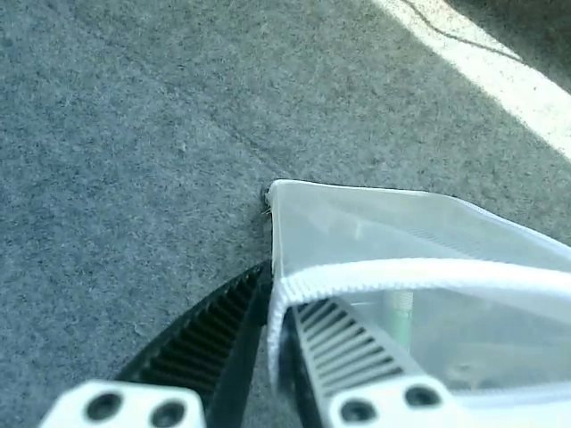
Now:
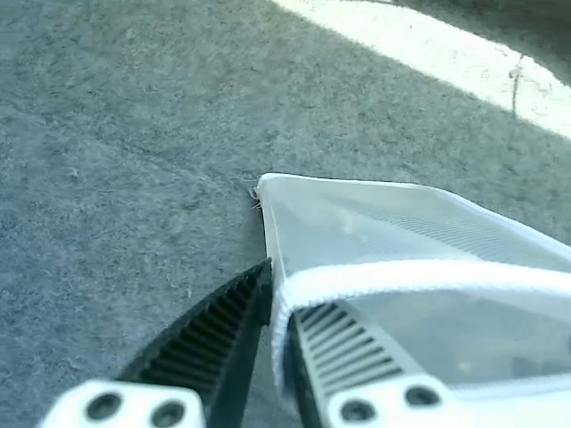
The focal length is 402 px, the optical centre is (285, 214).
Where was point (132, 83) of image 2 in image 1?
[257, 75]
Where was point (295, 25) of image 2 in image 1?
[426, 59]
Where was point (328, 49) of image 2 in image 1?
[452, 90]
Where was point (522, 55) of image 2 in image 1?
out of view
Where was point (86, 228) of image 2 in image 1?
[180, 203]
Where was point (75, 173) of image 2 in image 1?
[183, 147]
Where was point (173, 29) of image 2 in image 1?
[309, 34]
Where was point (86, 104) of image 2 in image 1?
[210, 85]
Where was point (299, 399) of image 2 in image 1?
on the gripper
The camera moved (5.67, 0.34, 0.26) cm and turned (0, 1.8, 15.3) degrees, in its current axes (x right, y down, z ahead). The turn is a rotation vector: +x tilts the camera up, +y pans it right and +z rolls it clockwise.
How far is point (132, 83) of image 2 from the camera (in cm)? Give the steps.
Match in image 1: (257, 75)
Lens distortion: small
Corrected for the turn = (257, 75) rotated by (0, -1.8, -15.3) degrees = (209, 88)
Parallax in x = 209 − 132 = 77 px
Pixels from centre = 209 − 285 = -76 px
Depth = (focal length × move right − pixels from centre × move ahead) / parallax = (402 × 5.67 − (-76) × 0.26) / 77 = (2279.34 − (-19.76)) / 77 = 2299.1 / 77 = 29.9 cm
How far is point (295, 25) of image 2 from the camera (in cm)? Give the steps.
Match in image 1: (426, 59)
Lens distortion: small
Corrected for the turn = (426, 59) rotated by (0, -1.8, -15.3) degrees = (367, 31)
Parallax in x = 367 − 295 = 72 px
Pixels from centre = 367 − 285 = 82 px
Depth = (focal length × move right − pixels from centre × move ahead) / parallax = (402 × 5.67 − 82 × 0.26) / 72 = (2279.34 − 21.32) / 72 = 2258.02 / 72 = 31.4 cm
